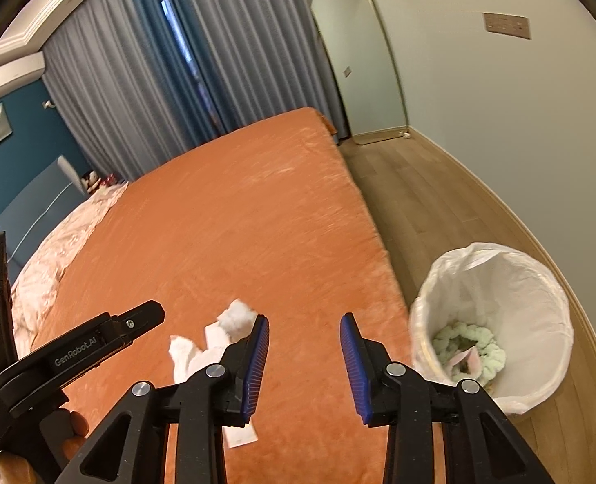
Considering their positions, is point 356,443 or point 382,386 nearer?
point 382,386

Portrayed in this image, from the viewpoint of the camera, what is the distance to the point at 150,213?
0.926 meters

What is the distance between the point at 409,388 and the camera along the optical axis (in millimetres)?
64

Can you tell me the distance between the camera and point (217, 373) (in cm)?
7.4

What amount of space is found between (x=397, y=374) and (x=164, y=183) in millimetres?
1359

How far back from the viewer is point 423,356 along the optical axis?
238 mm

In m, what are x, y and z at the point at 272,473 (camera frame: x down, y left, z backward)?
(0.274, 0.033, -0.205)

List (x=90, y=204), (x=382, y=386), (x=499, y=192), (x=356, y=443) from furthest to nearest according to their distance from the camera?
(x=90, y=204)
(x=499, y=192)
(x=356, y=443)
(x=382, y=386)

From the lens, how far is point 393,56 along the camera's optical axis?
147.7 cm

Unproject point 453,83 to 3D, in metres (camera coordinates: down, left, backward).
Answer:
(-0.874, -0.816, -0.967)

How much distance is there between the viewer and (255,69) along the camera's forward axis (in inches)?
61.02

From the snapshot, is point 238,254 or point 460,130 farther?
point 460,130

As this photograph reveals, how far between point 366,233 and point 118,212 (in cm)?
137.6

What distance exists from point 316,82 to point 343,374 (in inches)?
75.47

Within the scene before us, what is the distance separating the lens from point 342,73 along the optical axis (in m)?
1.596

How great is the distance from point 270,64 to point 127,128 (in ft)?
4.301

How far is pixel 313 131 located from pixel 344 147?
3.428 feet

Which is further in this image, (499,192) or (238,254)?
(499,192)

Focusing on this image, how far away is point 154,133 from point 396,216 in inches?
77.77

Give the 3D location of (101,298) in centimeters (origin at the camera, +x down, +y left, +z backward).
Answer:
(16.6, 62.7, -61.1)

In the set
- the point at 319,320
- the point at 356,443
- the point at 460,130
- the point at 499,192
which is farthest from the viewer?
the point at 460,130

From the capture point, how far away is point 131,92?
1476 millimetres

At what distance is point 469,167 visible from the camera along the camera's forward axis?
1149 millimetres
